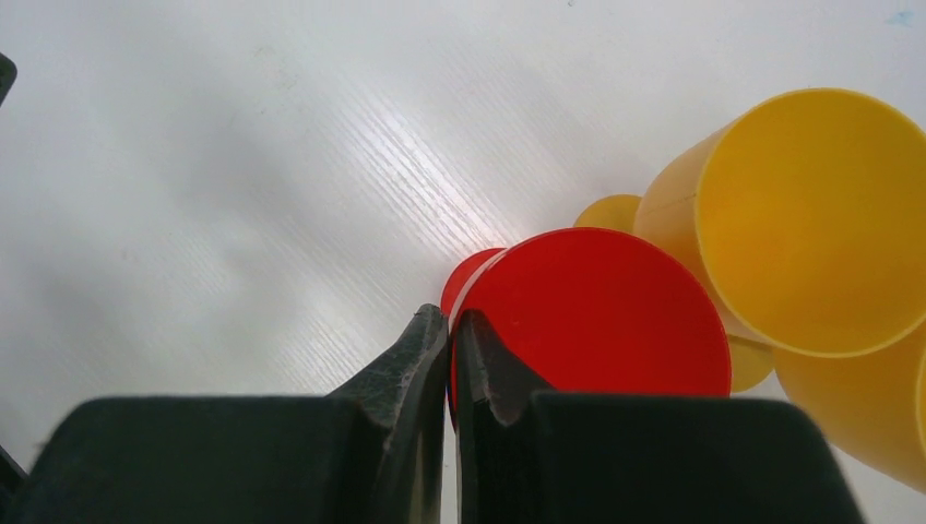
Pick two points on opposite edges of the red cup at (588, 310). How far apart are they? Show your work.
Physical size ≈ 7.5 cm
Edges: (453, 306), (718, 314)
Apparent size = √((718 - 453)² + (314 - 306)²) = 265 px
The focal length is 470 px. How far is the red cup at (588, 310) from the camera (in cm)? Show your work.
Distance = focal length × physical size / apparent size = 470 × 7.5 / 265 = 13.3 cm
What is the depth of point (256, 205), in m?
0.297
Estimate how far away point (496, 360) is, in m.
0.098
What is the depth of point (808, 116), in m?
0.147
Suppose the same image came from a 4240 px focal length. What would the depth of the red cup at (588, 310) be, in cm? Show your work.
Distance = focal length × physical size / apparent size = 4240 × 7.5 / 265 = 120.0 cm
